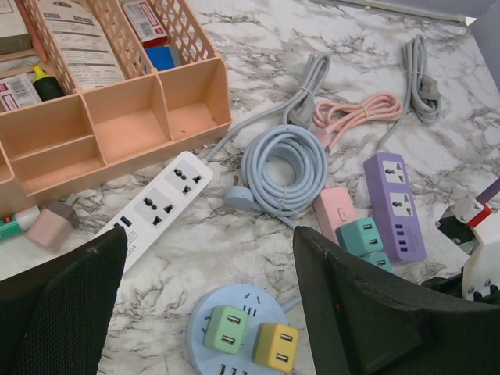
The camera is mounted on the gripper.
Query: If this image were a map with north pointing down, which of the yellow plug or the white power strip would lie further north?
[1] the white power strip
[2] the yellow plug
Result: [2] the yellow plug
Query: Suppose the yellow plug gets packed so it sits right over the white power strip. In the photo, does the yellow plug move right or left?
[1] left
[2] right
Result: [1] left
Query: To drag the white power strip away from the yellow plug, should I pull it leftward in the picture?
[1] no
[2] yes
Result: [2] yes
